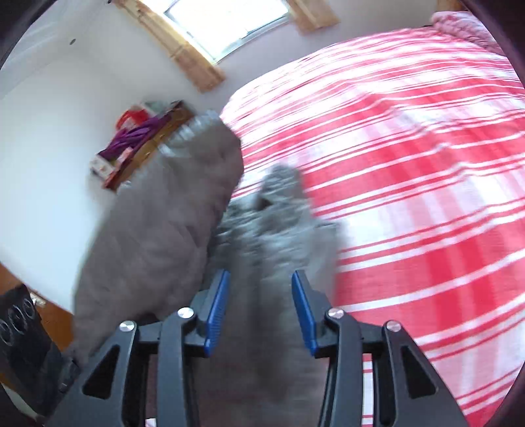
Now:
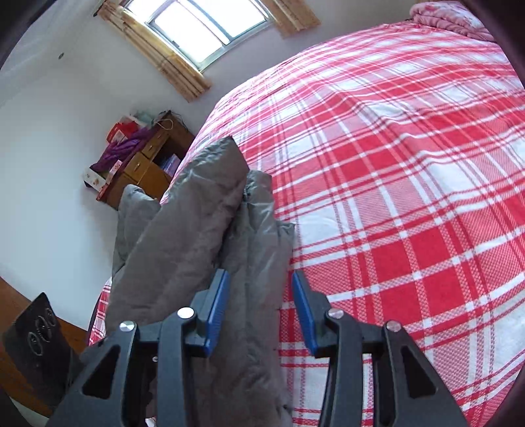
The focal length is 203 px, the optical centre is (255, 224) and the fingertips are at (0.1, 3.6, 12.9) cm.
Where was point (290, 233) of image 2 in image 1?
[335, 233]
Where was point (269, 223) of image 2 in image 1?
[308, 222]
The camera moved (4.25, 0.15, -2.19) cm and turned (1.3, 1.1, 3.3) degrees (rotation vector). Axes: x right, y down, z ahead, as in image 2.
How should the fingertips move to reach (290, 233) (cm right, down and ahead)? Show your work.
Same point in image 1: (335, 233)
Lens distortion: too large to triangulate
Estimated depth ≈ 22.6 cm
Right of the camera = (x - centre x) · depth / focal length = (290 - 255) · 22.6 / 203 = 3.9 cm
Down from the camera = (y - centre y) · depth / focal length = (233 - 224) · 22.6 / 203 = 1.0 cm
Offset = (right, down, depth) - fingertips = (3.9, 1.0, 22.6) - (0.1, 3.6, 12.9) = (3.8, -2.6, 9.7) cm
Between the fingers? no
